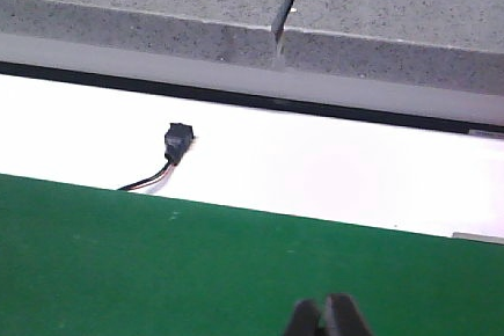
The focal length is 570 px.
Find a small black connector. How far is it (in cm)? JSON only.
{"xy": [179, 137], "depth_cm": 49.6}
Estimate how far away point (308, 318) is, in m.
0.102
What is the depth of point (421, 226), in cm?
45.1
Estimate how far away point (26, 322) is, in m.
0.314
